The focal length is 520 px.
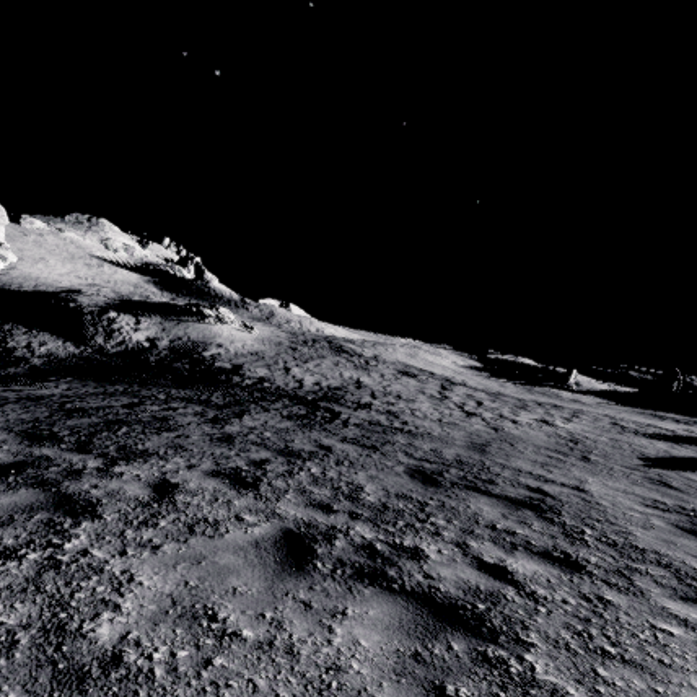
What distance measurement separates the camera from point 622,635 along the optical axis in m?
3.63

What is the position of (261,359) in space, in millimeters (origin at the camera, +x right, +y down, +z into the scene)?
(-5400, 853, 33695)

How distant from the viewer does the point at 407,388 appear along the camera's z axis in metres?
28.2

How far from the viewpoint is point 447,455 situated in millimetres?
10881

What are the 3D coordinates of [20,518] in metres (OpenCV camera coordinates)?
(-3.06, 1.63, 5.08)

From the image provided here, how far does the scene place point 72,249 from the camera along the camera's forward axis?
76.1 m

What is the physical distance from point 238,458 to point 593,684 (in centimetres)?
650

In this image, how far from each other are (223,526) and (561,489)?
6111 mm

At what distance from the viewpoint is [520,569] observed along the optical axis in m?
4.90

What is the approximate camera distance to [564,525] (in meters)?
6.60

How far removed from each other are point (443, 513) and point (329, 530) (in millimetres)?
1787

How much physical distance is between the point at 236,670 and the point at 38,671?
1.03 meters

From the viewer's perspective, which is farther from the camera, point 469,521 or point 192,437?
point 192,437

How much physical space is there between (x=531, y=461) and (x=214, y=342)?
1130 inches

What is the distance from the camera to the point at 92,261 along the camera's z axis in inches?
2937

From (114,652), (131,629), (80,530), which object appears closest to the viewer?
(114,652)

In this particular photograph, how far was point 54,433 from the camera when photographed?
370 inches

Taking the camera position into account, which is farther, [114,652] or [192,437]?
[192,437]

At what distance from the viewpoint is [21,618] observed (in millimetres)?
3347

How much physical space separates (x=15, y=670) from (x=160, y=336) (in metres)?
35.2

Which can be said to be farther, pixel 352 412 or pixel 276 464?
pixel 352 412

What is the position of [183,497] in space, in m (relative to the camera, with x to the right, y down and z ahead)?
(-1.92, 1.79, 6.21)

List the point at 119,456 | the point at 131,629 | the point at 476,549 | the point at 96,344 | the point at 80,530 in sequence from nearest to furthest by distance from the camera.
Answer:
the point at 131,629 < the point at 80,530 < the point at 476,549 < the point at 119,456 < the point at 96,344
